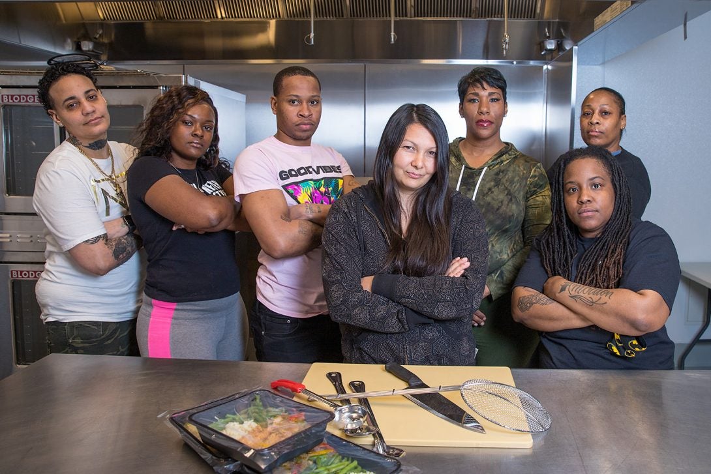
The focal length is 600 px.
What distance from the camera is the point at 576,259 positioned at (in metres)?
1.82

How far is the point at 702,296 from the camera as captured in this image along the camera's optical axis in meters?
4.01

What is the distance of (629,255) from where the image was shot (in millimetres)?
1728

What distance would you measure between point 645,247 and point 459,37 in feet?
7.92

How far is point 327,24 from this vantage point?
3.76 metres

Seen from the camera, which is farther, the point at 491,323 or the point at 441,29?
the point at 441,29

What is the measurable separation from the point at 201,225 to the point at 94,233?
37 centimetres

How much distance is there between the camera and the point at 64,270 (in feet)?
6.83

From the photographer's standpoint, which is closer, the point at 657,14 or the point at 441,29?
the point at 657,14

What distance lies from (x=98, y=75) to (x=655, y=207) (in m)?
3.50

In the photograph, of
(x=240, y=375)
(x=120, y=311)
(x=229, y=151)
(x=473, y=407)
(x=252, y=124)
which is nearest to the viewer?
(x=473, y=407)

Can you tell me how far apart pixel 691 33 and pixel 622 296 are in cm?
309

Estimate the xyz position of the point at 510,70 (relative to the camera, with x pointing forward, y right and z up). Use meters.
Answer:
(3.84, 0.99, 1.07)

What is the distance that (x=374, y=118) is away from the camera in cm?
395

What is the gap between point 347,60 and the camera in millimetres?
3824

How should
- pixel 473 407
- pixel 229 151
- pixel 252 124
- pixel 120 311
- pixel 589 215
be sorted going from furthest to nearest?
1. pixel 252 124
2. pixel 229 151
3. pixel 120 311
4. pixel 589 215
5. pixel 473 407

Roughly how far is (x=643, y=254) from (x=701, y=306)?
2807 millimetres

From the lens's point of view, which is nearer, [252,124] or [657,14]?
[657,14]

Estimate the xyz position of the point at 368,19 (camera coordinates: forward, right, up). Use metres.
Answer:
(3.73, 0.08, 1.36)

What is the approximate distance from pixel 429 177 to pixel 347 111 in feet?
7.67

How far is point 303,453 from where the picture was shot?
3.28 feet

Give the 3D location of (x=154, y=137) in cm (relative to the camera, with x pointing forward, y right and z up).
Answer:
(205, -69, 34)

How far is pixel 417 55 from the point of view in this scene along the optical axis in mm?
3814
